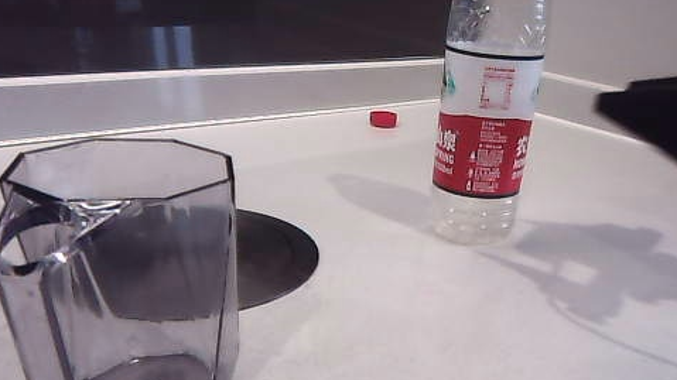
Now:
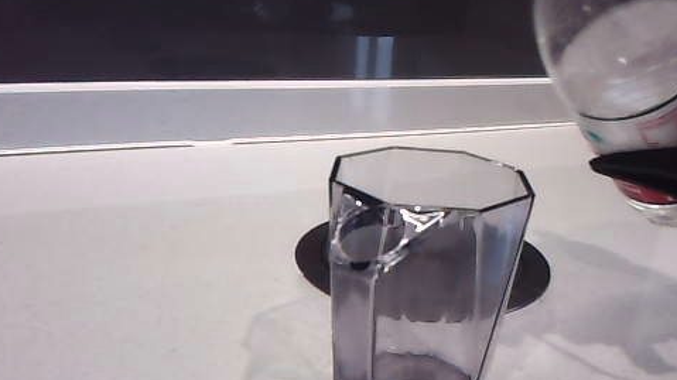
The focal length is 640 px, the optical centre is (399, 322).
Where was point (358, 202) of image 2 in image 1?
[30, 201]
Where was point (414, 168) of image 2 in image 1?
[122, 161]
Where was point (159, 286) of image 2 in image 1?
out of view
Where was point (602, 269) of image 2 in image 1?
[371, 248]
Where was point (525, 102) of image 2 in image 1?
[305, 89]
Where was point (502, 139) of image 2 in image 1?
[285, 127]
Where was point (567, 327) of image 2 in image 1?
[331, 308]
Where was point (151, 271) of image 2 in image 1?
out of view
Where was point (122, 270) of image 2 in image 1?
out of view
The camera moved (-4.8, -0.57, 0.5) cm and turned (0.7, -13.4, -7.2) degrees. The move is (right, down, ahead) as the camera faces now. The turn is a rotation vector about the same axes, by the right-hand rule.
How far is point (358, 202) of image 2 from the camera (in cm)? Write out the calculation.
Match in image 1: (30, 201)
Lens distortion: small
Corrected for the turn = (30, 201) rotated by (-0.7, 13.4, 7.2) degrees = (224, 188)
Disparity in x = 224 - 358 = -134 px
Pixels from centre = 224 - 399 = -175 px
Depth = (focal length * move right - pixels from centre * move ahead) / disparity = (640 * (-4.8) - (-175) * 0.5) / (-134) = (-3072 - (-87.5)) / (-134) = -2984.5 / (-134) = 22.3 cm
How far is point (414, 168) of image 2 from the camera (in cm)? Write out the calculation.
Match in image 1: (122, 161)
Lens distortion: small
Corrected for the turn = (122, 161) rotated by (-0.7, 13.4, 7.2) degrees = (306, 157)
Disparity in x = 306 - 414 = -108 px
Pixels from centre = 306 - 399 = -93 px
Depth = (focal length * move right - pixels from centre * move ahead) / disparity = (640 * (-4.8) - (-93) * 0.5) / (-108) = (-3072 - (-46.5)) / (-108) = -3025.5 / (-108) = 28.0 cm
